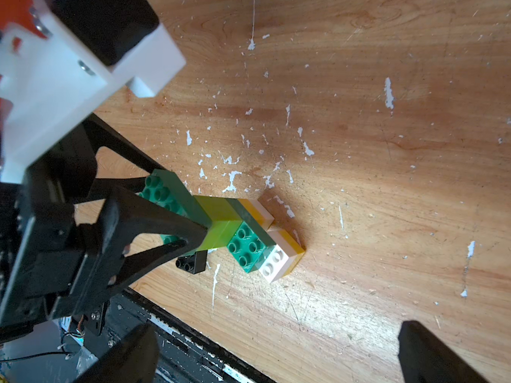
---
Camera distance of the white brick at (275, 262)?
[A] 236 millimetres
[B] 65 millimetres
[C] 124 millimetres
A
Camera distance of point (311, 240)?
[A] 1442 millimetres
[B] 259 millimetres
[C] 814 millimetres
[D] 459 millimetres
B
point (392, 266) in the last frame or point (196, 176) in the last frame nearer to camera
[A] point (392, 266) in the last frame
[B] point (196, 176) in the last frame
A
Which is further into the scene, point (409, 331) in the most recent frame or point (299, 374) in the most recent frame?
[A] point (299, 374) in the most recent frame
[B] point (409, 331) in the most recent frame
A
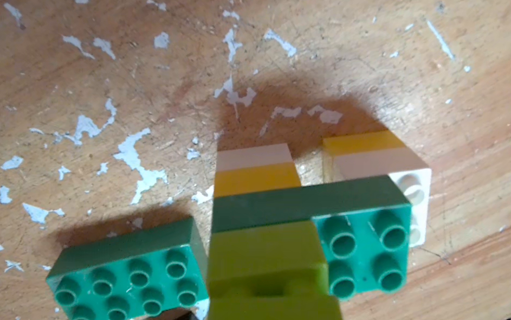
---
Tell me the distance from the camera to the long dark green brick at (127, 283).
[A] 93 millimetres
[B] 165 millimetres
B
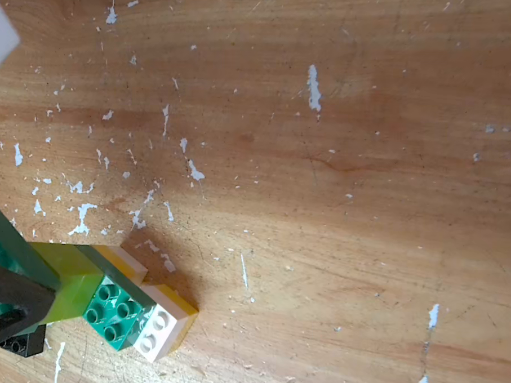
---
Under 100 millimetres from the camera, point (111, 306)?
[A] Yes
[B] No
B
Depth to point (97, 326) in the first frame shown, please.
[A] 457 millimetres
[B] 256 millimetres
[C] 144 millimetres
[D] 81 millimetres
A
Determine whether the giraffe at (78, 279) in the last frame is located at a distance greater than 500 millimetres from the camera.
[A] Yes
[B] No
B
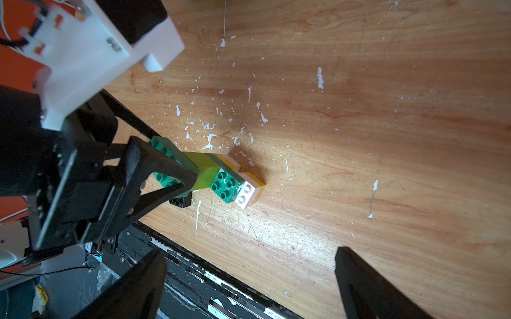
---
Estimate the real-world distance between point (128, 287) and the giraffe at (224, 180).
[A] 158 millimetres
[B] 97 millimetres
A
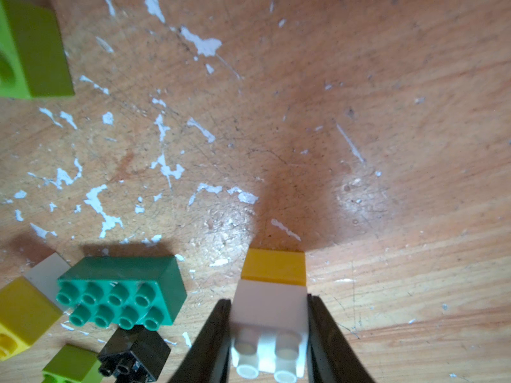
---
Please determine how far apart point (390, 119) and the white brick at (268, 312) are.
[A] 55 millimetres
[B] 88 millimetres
B
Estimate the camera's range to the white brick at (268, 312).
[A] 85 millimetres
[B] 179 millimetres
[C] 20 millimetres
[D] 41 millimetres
A
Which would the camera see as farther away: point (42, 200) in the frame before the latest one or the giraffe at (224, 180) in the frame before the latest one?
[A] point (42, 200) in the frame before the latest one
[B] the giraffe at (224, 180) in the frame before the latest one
B
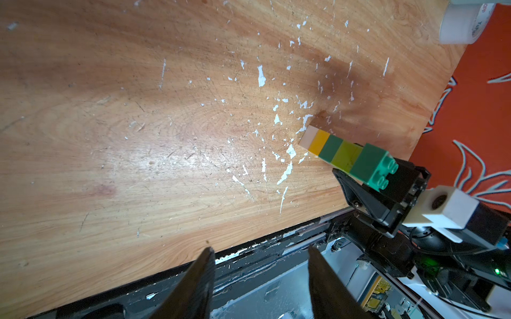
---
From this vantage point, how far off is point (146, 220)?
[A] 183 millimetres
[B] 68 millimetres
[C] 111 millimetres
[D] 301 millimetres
A
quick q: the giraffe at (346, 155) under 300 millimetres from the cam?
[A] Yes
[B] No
A
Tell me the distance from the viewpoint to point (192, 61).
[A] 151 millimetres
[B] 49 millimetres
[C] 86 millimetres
A
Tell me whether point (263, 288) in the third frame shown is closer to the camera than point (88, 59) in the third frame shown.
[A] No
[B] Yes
B
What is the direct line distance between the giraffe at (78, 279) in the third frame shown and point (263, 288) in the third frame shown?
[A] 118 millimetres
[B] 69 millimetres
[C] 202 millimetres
A
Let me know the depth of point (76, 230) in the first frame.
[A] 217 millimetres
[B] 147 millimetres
B
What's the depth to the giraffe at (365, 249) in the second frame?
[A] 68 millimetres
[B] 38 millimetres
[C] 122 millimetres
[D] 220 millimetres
C
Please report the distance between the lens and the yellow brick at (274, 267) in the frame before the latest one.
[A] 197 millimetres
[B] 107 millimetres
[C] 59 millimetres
B
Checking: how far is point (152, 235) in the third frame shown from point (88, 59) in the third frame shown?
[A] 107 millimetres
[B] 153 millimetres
B
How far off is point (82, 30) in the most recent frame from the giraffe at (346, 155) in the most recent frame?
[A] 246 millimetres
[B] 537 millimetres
A
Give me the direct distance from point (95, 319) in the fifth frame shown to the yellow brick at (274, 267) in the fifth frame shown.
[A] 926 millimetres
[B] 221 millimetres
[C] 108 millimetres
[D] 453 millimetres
C
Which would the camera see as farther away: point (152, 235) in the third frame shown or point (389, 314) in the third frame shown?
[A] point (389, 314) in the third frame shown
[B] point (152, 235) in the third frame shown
B
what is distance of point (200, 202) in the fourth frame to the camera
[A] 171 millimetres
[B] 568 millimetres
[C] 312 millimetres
C
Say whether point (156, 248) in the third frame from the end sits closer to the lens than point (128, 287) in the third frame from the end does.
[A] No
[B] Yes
A
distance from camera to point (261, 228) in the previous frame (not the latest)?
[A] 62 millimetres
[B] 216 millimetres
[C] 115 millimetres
C
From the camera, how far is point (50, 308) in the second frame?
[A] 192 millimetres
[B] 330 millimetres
A
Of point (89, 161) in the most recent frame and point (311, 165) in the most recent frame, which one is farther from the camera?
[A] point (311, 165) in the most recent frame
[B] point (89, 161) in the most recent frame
A
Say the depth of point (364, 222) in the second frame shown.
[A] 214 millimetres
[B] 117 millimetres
B
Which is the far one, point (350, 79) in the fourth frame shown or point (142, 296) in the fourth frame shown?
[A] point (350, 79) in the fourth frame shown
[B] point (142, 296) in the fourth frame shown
A
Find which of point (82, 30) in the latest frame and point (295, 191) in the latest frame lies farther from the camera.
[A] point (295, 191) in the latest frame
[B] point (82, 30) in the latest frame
A
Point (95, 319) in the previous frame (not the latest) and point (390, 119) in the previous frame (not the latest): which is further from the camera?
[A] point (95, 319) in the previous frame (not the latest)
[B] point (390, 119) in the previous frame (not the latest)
A
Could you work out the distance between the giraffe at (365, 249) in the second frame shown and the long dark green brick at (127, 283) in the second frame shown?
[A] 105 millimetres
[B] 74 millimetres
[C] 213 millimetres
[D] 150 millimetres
A
